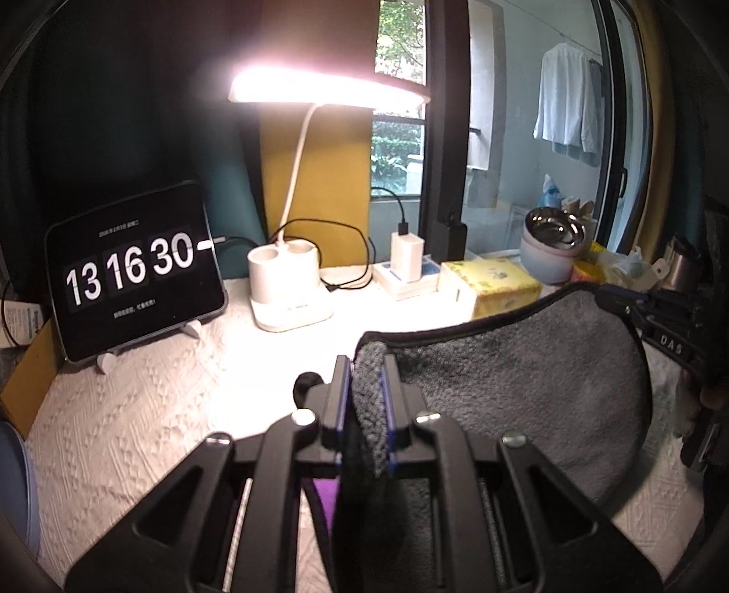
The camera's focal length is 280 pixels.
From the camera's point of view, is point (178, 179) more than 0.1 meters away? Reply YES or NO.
YES
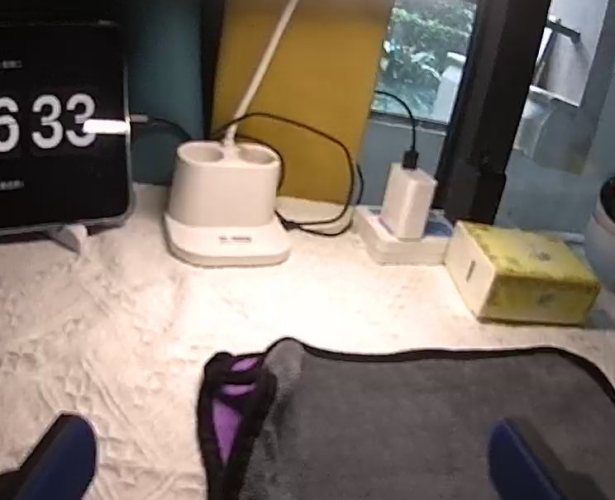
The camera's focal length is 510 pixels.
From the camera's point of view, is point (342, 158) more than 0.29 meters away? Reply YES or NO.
YES
